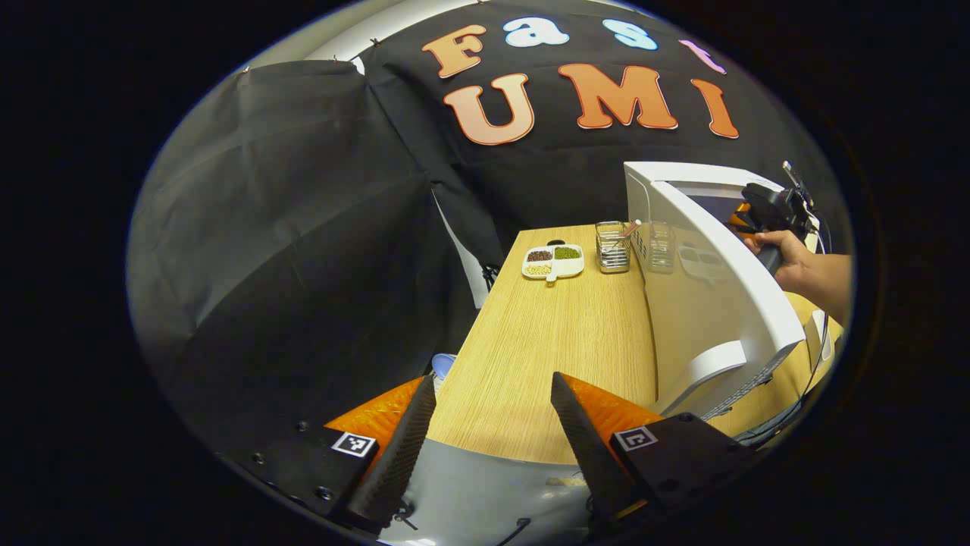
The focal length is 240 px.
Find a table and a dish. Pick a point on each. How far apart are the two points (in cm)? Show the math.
Table: at (552, 348), depth: about 40.4 cm
Dish: at (552, 262), depth: about 63.3 cm
Gap in the image plane: about 20.1 cm
Depth gap = 63.3 - 40.4 = 22.9 cm
Straight-line distance = sqrt(gap in the image plane^2 + depth gap^2) = sqrt(20.1^2 + 22.9^2) = 30.5 cm
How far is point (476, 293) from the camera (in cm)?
130.3
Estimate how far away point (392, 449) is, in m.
0.065
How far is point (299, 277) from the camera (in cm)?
45.0
